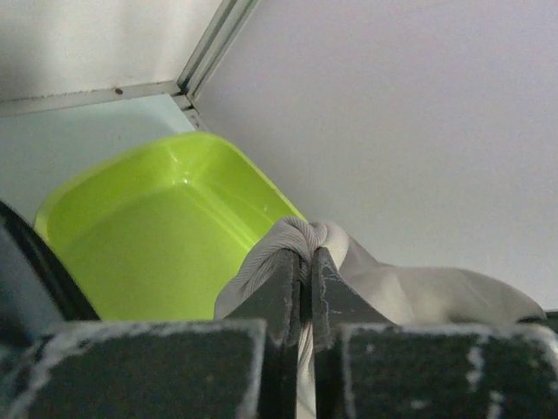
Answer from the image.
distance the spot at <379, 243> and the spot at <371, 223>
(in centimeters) About 3.5 centimeters.
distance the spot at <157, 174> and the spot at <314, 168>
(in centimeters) About 23.8 centimeters.
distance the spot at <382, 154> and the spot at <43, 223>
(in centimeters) About 40.2 centimeters.
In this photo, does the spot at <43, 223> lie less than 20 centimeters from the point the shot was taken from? No.
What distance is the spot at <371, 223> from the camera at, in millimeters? About 572 millimeters.
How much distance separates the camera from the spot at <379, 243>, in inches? About 22.7 inches.
